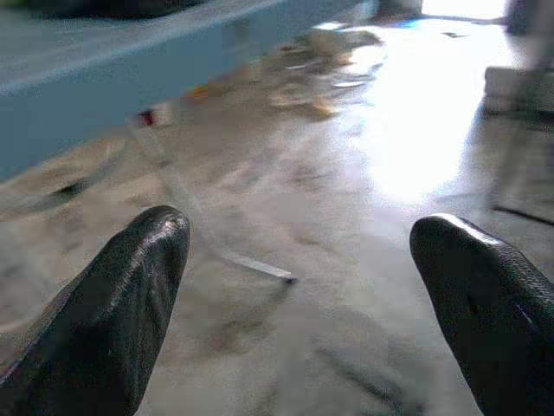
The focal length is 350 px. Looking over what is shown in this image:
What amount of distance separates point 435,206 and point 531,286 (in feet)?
4.011

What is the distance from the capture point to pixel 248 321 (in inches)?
34.31

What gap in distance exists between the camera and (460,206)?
1.185 meters

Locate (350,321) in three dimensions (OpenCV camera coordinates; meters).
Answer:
(0.173, 0.284, 0.868)

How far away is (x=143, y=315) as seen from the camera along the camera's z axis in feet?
0.226

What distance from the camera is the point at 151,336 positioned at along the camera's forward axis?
2.88 inches

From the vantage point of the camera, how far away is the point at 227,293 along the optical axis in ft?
3.053

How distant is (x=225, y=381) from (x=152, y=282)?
2.645ft

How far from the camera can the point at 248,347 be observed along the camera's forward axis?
0.826 m

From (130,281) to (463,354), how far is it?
72 mm

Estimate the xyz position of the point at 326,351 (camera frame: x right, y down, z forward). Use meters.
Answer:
(0.109, 0.340, 0.821)

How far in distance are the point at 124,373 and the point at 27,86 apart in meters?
0.168

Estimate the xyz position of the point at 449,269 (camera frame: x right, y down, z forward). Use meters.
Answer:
(0.041, 0.015, 0.084)

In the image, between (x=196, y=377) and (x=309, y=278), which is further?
(x=309, y=278)

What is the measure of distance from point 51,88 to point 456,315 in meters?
0.205

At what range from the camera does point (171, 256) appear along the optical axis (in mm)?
86

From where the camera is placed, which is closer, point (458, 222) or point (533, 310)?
point (533, 310)

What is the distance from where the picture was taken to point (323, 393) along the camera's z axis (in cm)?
76.9

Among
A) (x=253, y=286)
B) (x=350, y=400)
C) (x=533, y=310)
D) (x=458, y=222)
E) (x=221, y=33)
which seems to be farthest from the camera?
(x=253, y=286)

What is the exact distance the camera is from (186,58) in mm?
251

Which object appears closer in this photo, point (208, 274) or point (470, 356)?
point (470, 356)

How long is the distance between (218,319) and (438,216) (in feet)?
2.802

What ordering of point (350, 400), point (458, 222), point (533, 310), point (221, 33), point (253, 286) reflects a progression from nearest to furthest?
point (533, 310) < point (458, 222) < point (221, 33) < point (350, 400) < point (253, 286)
